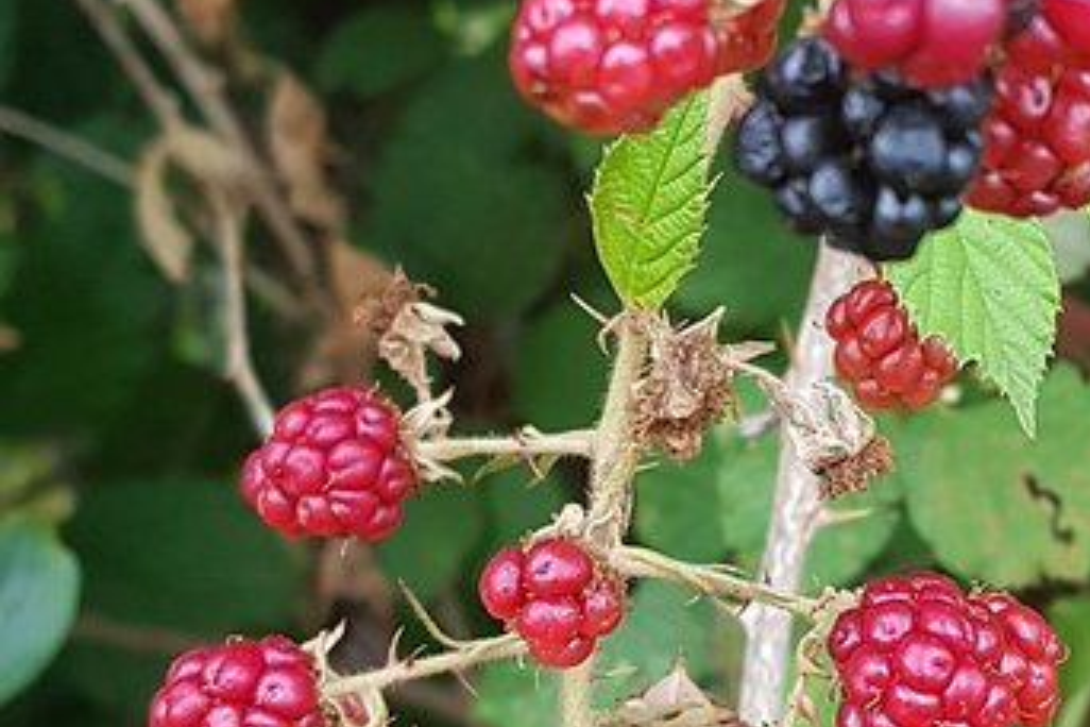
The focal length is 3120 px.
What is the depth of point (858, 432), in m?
0.274
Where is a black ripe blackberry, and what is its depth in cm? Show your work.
Location: (862, 148)
Opposite edges: (744, 116), (970, 183)
Span in the image = √((970 - 744)² + (183 - 116)²) = 236 px
Physical span ≈ 1.6 cm
Depth = focal length · physical span / span in the image = 3120 · 1.6 / 236 = 21.2 cm
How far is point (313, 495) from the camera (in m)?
0.268
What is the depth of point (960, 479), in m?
0.391
